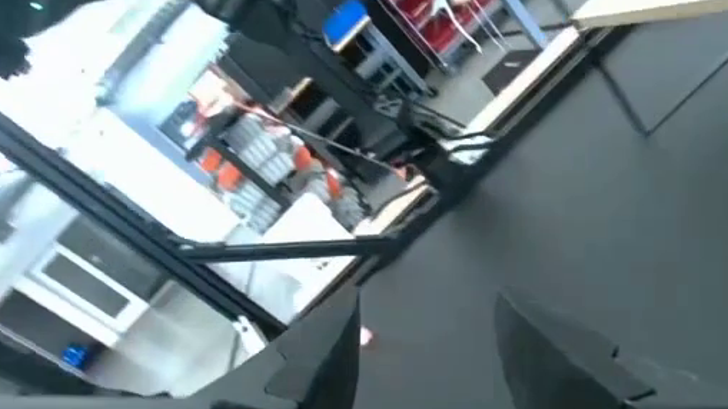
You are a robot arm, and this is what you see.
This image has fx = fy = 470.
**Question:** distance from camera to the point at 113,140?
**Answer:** Close to 473 centimeters.

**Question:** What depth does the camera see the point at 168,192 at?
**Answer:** Looks like 488 centimeters.

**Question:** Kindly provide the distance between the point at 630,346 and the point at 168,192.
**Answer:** approx 509 centimeters

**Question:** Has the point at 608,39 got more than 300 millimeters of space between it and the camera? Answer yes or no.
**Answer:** Yes.

